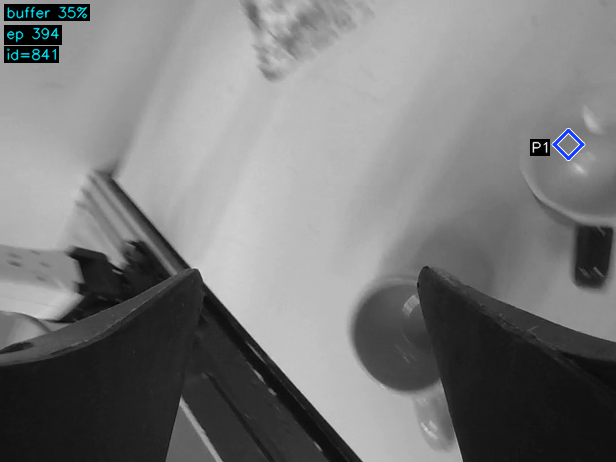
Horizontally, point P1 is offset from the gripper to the right.
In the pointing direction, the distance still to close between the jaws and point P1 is 10 centimetres.
